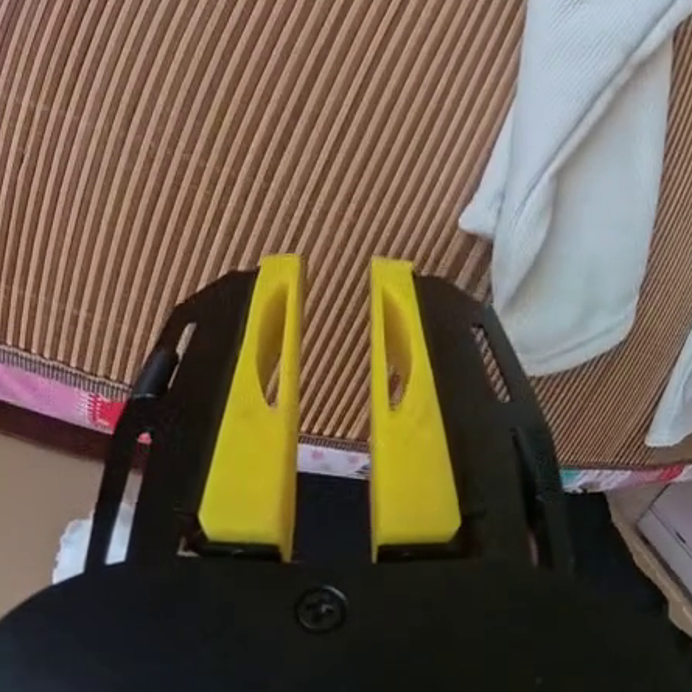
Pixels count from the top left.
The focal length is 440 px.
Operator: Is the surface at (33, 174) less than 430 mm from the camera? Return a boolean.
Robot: true
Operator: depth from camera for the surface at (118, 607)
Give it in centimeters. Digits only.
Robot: 5
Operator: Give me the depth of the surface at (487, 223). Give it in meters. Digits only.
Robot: 0.25
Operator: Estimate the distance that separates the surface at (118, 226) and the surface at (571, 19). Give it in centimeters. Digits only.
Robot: 29
